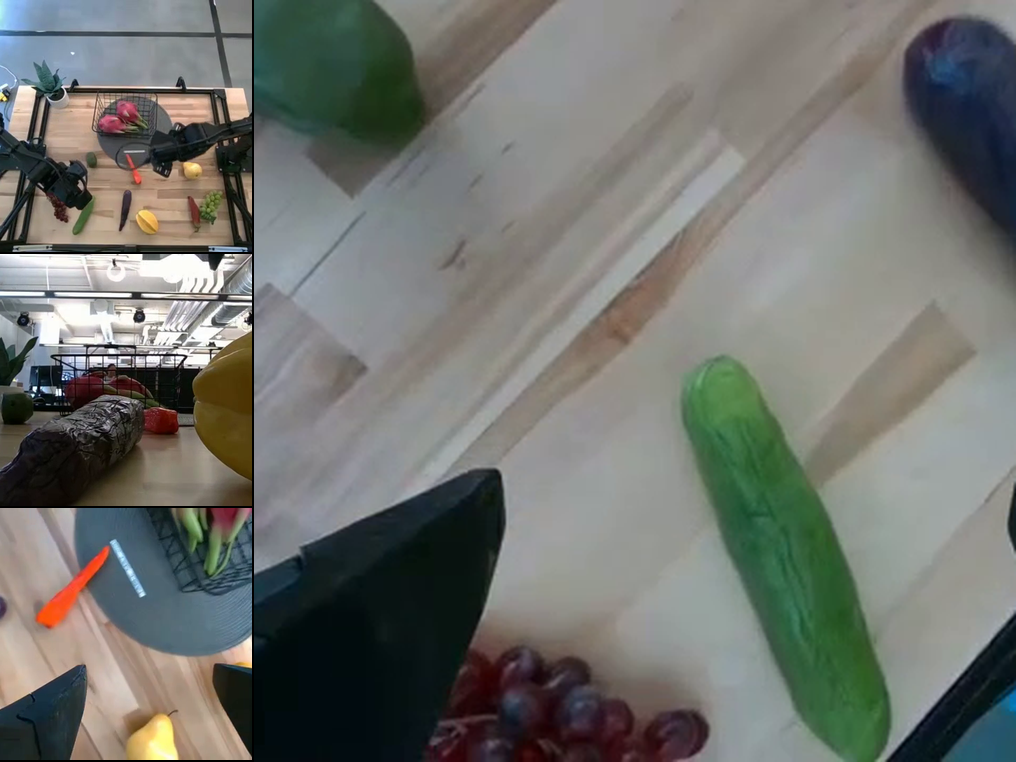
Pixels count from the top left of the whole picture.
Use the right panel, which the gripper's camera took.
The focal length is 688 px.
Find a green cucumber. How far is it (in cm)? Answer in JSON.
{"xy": [784, 555], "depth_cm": 25.1}
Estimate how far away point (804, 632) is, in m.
0.255
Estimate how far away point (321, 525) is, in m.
0.248
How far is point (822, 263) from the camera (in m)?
0.276
